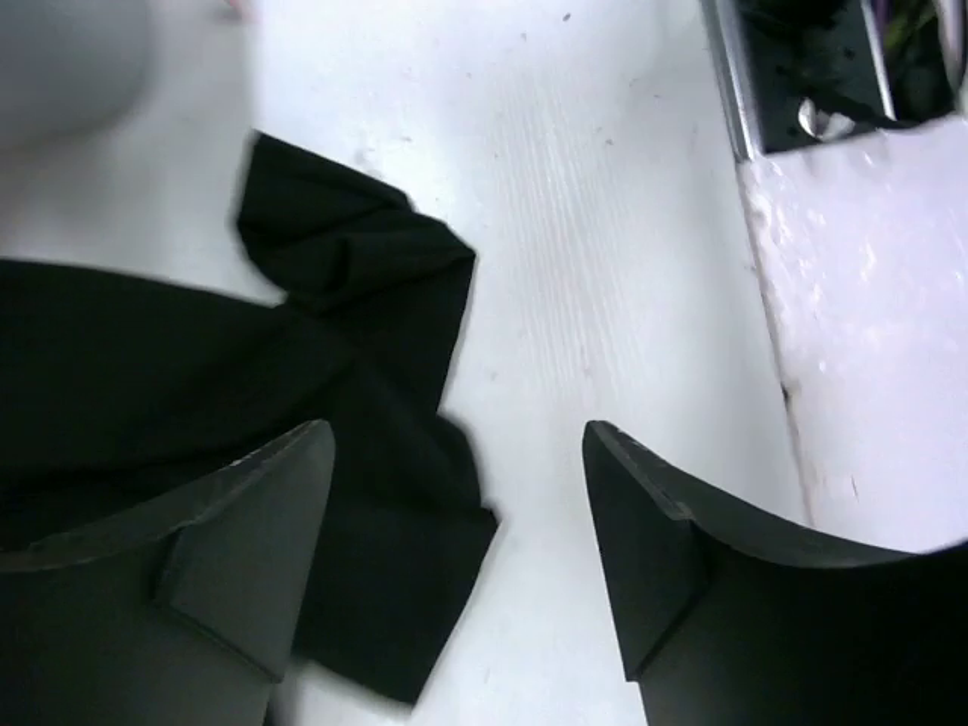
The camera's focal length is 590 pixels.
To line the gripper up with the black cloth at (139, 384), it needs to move 20 cm to the left.
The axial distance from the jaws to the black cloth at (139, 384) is 14 cm.
